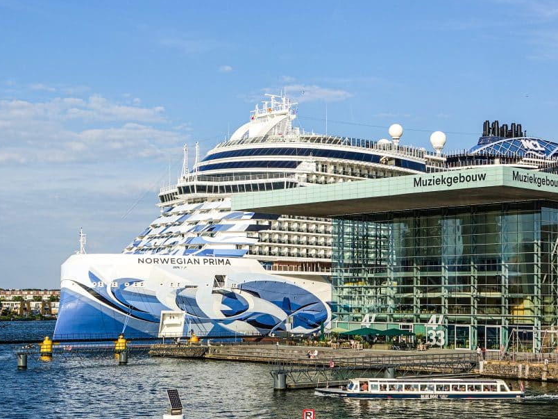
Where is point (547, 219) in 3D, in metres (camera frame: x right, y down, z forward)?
(20.13, 0.73, 73.38)

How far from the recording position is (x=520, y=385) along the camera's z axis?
2143 inches

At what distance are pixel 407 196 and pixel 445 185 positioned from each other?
4737 millimetres

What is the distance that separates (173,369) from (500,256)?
25.7 meters

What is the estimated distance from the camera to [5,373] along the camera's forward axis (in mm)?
70061

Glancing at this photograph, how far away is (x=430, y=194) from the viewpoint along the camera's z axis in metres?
72.3

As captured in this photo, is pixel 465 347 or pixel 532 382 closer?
pixel 532 382

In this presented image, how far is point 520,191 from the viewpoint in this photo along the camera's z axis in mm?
69170

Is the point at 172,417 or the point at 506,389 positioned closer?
the point at 172,417

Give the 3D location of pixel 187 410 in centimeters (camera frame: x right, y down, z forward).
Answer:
(-458, 999, 4906)

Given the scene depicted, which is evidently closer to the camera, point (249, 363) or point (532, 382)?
point (532, 382)

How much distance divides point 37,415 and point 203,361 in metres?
29.9

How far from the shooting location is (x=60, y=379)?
64351mm

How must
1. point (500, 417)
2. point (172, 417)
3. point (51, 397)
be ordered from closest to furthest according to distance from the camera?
point (172, 417), point (500, 417), point (51, 397)

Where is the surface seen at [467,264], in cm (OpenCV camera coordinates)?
(1460, 425, 7588)

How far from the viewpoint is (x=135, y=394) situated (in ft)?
183

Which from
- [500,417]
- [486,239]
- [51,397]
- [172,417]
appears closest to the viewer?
[172,417]

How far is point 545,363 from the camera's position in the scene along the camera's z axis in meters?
62.7

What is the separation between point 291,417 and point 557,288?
34.8 m

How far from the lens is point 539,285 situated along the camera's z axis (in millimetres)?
72435

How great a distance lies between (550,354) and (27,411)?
35.1 m

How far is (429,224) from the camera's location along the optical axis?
79.3 metres

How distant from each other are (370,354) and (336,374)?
25.8ft
